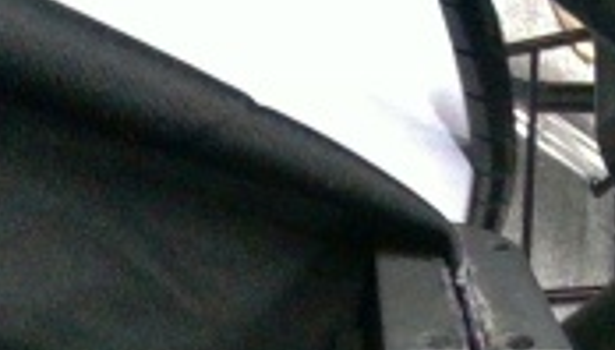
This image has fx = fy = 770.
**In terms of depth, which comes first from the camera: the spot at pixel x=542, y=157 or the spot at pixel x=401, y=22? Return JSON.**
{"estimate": "spot at pixel x=401, y=22"}

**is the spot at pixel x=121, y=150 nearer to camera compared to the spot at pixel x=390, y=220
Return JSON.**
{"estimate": true}

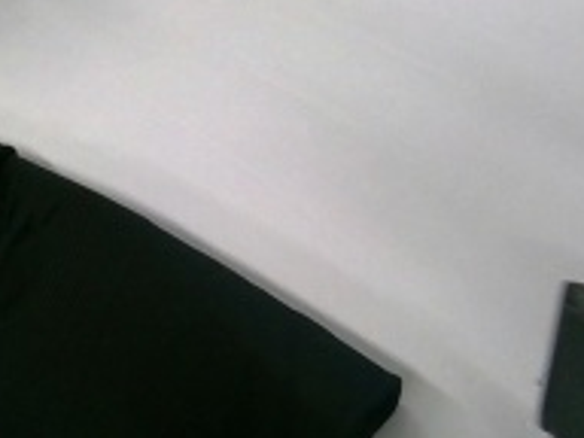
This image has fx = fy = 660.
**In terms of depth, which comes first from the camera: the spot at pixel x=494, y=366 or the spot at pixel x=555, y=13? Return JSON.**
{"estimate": "spot at pixel x=494, y=366"}

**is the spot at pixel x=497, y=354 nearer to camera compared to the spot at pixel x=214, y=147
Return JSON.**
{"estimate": true}

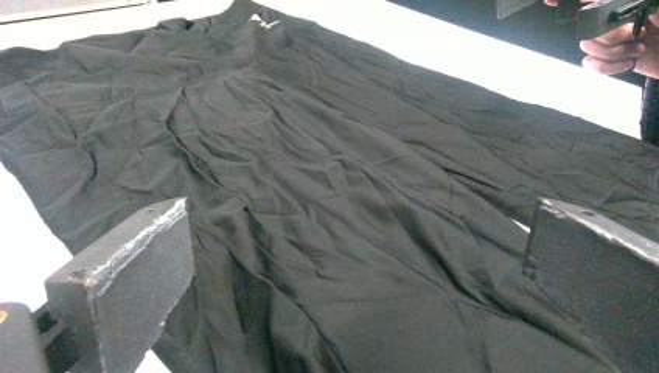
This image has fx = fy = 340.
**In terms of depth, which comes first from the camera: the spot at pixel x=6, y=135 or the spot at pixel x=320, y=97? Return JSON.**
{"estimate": "spot at pixel x=6, y=135"}

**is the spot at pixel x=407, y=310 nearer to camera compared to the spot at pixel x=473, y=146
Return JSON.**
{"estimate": true}

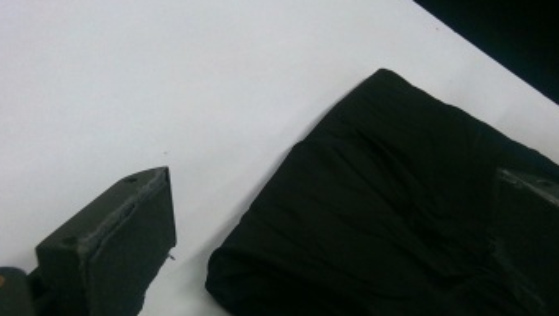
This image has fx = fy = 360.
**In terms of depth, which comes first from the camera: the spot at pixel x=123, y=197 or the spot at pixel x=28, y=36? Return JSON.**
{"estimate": "spot at pixel x=123, y=197"}

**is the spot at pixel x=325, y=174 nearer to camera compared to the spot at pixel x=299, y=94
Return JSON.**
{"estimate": true}

